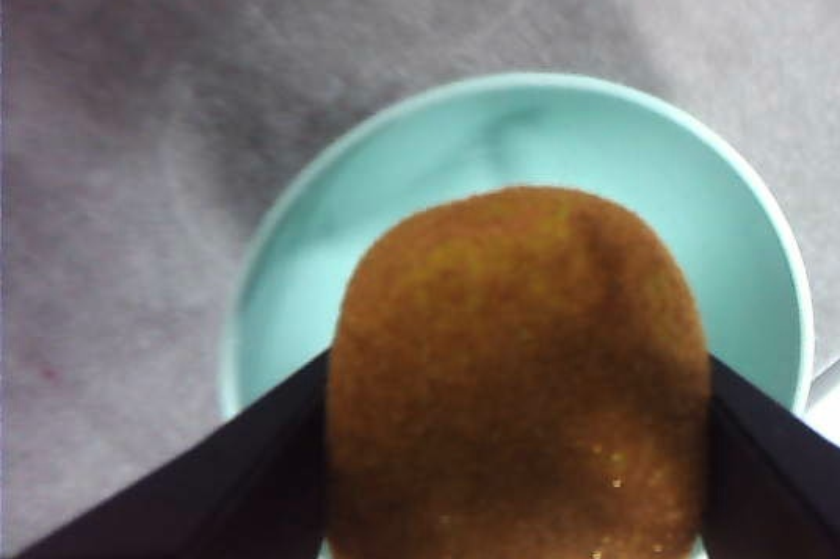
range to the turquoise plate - 15.9 cm
